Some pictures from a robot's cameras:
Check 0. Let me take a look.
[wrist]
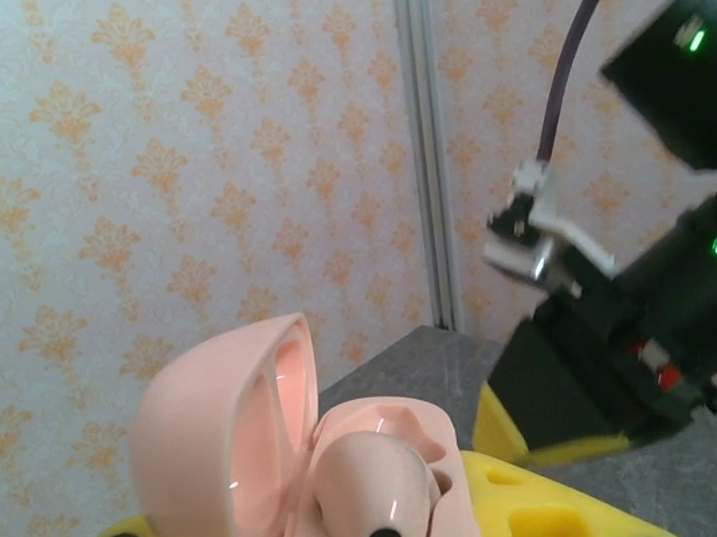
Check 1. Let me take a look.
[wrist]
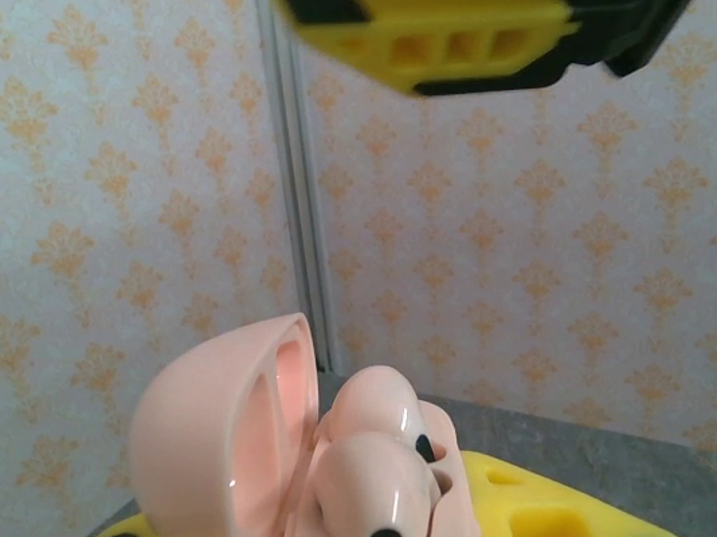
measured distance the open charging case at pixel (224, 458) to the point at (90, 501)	0.596 m.
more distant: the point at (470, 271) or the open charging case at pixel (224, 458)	The point at (470, 271).
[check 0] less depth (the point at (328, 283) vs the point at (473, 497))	The point at (473, 497).
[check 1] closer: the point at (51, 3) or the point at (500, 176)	The point at (51, 3).
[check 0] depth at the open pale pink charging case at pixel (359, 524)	0.055 m.
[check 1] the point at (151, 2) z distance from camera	0.562 m.
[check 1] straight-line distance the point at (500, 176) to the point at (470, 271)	0.133 m.
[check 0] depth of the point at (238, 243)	0.622 m.
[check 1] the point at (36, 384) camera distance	0.489 m.
